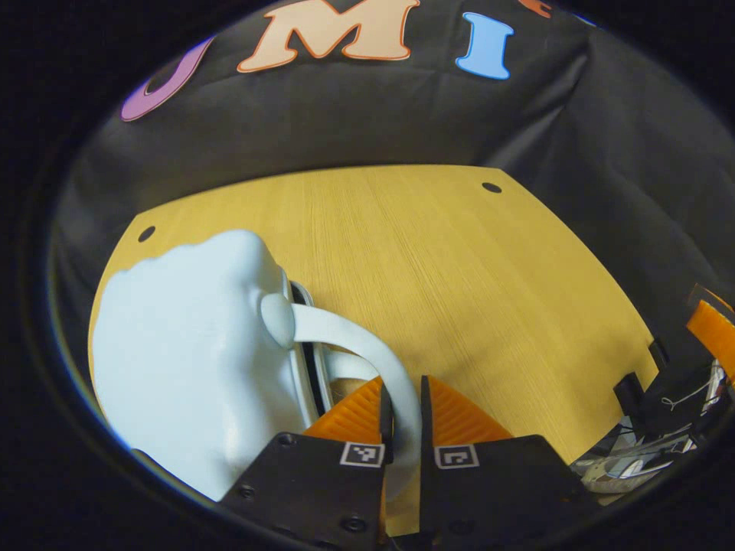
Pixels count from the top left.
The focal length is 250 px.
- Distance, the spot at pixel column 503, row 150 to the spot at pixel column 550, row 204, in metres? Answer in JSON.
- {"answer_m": 0.247}
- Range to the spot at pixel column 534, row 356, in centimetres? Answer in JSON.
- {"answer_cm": 23.8}
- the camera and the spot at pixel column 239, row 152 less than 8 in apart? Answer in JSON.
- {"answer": false}
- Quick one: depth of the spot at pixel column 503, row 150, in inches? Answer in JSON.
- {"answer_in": 22.1}
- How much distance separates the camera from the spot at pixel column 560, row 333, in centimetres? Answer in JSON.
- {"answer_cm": 25.6}
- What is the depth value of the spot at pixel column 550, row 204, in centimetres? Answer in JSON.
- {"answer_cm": 57.8}
